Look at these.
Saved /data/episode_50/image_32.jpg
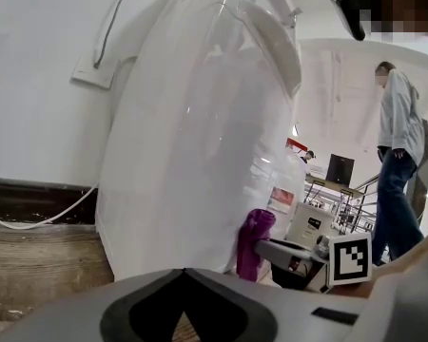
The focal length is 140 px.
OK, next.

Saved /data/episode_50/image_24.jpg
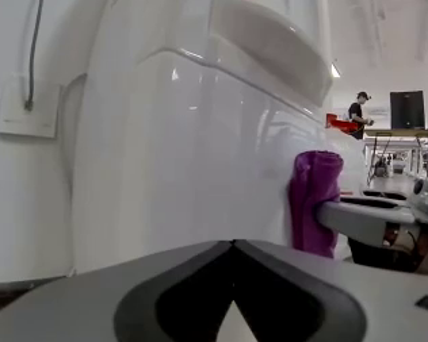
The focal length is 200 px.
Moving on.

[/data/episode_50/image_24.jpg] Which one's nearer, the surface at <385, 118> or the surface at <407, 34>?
The surface at <407, 34>
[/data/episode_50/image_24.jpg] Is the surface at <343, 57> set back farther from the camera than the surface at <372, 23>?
Yep
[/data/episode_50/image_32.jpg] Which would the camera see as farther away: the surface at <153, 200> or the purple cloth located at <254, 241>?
The purple cloth located at <254, 241>
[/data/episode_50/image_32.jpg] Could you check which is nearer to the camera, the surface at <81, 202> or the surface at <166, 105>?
The surface at <166, 105>
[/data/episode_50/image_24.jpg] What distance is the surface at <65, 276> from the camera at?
310 mm
